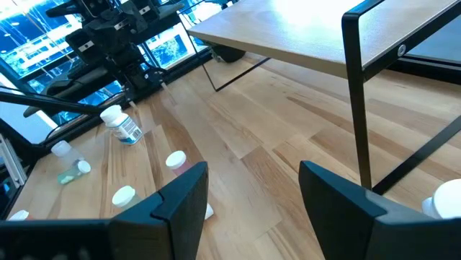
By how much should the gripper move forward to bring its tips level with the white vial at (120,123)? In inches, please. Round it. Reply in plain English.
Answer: Measured along the approach axis, the fingertips are short of the white vial at (120,123) by 14 inches.
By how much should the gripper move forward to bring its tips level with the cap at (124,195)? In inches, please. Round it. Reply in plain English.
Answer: Measured along the approach axis, the fingertips are short of the cap at (124,195) by 6 inches.
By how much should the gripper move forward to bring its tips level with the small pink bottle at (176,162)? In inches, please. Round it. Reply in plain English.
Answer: Measured along the approach axis, the fingertips are short of the small pink bottle at (176,162) by 7 inches.
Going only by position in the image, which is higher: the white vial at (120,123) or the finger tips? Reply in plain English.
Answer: The white vial at (120,123) is higher in the image.
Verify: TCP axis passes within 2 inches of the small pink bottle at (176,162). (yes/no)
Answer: No.
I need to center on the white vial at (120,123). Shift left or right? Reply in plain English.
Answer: Relative to my fingers, the white vial at (120,123) is on my left.
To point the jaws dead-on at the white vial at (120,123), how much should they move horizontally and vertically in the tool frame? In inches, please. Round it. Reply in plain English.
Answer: To center the white vial at (120,123) on the tool axis, the gripper moves 10 inches left and 4 inches down.
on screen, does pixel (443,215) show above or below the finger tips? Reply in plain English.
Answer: Pixel (443,215) appears below the finger tips in the photo.
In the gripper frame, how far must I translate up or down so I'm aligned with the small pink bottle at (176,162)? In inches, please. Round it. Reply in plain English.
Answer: The up/down move of the end effector in its own frame that lines it up with the small pink bottle at (176,162) is 3 inches down.
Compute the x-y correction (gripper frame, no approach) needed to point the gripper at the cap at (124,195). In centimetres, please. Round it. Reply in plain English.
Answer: To center the cap at (124,195) on the tool axis, the gripper moves 15 centimetres left and 12 centimetres down.
